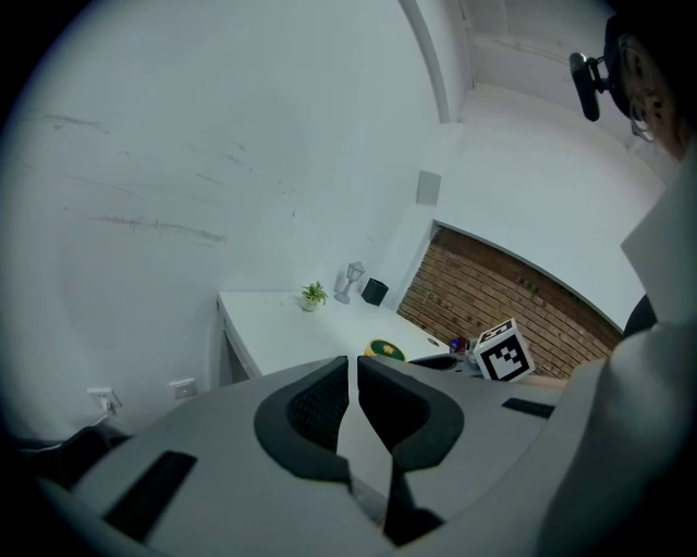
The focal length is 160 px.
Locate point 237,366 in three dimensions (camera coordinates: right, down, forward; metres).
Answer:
(-0.342, 0.275, 0.411)

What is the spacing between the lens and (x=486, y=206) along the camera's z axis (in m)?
0.849

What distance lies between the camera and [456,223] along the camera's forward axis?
957 millimetres

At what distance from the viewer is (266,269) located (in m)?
0.450

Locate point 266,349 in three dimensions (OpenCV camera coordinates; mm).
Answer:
(-163, 144, 286)

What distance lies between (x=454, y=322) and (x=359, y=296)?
75.3cm

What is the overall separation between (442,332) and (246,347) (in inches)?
48.75

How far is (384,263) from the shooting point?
1.112 meters

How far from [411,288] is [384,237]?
526mm

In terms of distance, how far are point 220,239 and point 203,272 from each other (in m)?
0.089

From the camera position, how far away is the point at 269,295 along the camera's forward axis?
47.7 centimetres

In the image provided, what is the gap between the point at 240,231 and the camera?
1.135ft

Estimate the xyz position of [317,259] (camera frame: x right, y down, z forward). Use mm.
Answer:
(-119, -64, 601)

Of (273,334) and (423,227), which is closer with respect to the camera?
(273,334)

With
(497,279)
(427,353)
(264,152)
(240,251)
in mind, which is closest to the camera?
(264,152)

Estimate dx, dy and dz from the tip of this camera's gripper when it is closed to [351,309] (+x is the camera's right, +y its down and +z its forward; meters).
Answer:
(-0.001, 0.086, 0.573)

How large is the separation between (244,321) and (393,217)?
2.916 ft

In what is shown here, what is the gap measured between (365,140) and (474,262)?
1060 millimetres

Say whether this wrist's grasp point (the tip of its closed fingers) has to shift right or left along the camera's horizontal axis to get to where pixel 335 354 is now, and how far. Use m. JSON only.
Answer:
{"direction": "left", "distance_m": 0.041}

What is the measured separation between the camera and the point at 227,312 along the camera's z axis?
318 mm

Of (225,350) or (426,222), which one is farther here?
(426,222)

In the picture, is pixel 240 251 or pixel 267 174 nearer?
pixel 267 174

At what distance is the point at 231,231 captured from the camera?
329 mm

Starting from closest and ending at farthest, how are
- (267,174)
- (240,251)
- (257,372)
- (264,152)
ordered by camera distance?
(257,372) < (264,152) < (267,174) < (240,251)

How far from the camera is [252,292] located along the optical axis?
17.39 inches

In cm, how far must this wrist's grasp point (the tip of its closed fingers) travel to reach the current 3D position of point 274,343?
27.6

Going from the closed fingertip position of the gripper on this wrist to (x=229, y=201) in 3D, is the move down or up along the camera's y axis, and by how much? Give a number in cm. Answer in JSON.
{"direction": "up", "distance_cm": 21.8}
